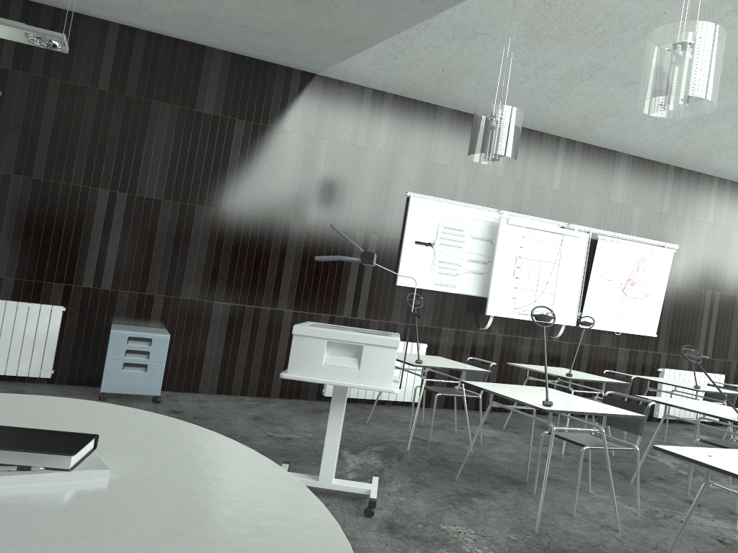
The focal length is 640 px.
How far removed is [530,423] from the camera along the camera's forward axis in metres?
6.79

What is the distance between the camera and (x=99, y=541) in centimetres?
88

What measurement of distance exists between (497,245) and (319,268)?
1.96 metres

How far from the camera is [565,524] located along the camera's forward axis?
3.59 m

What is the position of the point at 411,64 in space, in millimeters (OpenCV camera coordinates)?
(413, -2077, 6253)

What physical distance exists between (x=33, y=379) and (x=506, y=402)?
4.83m

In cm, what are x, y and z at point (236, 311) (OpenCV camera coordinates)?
(-128, 34, 613)

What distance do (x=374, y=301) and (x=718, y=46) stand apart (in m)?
4.16

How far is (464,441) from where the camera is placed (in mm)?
5438

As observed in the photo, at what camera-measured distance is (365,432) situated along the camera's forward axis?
530 cm

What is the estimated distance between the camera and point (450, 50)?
604cm

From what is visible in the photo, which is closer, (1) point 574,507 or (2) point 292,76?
(1) point 574,507

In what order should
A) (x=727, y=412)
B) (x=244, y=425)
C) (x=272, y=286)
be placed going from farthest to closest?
1. (x=272, y=286)
2. (x=244, y=425)
3. (x=727, y=412)

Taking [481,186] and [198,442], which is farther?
[481,186]

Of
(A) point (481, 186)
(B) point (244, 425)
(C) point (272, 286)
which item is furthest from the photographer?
(A) point (481, 186)

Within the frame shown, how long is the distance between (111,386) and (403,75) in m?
3.99

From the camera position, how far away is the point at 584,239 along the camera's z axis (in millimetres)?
7324

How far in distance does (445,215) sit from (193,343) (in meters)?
2.92

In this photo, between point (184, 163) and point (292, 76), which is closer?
point (184, 163)

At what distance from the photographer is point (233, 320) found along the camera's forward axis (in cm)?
612

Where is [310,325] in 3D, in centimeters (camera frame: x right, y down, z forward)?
(-31, 26, 340)

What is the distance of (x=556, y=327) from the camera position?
7480 mm

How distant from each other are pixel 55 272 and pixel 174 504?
201 inches
